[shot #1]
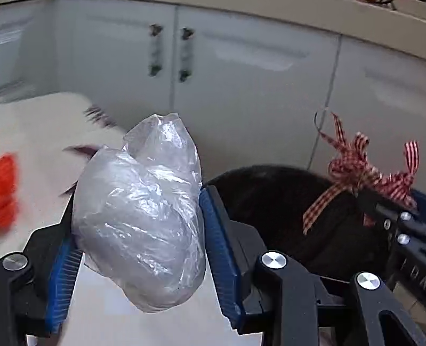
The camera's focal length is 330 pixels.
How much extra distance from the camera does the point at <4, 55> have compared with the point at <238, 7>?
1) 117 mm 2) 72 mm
1)
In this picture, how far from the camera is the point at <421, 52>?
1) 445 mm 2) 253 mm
1)
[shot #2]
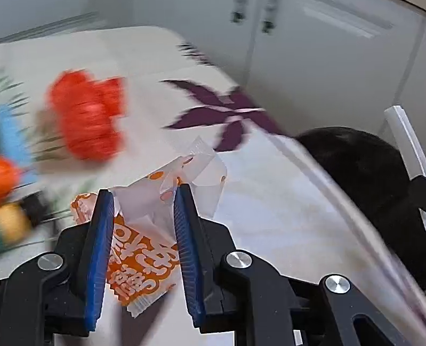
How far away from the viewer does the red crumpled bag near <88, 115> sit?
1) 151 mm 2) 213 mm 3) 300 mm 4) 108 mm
2)
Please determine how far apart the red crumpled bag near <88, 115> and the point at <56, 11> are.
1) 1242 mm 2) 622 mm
2)
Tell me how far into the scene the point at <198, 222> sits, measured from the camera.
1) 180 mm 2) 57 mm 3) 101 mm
3)
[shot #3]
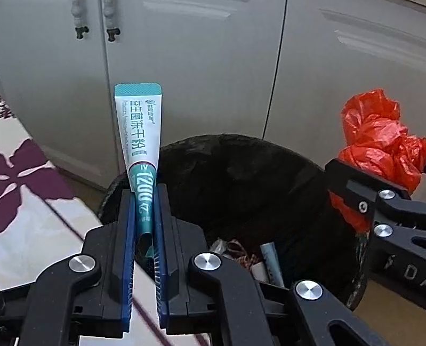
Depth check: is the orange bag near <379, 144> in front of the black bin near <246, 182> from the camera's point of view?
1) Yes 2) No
1)
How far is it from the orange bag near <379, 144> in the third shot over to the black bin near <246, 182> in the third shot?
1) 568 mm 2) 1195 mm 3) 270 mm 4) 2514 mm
3)
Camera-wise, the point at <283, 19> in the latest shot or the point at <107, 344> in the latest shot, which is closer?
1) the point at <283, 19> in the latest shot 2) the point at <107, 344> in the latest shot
2)
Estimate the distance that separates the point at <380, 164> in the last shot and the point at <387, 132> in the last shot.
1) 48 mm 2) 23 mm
2)
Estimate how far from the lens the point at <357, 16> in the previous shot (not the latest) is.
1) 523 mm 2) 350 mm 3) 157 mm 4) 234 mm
1)
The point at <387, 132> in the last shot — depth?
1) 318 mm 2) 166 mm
2)
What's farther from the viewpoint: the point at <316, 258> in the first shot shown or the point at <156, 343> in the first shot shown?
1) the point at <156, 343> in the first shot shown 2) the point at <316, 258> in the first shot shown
2)
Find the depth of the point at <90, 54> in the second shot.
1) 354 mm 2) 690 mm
1)
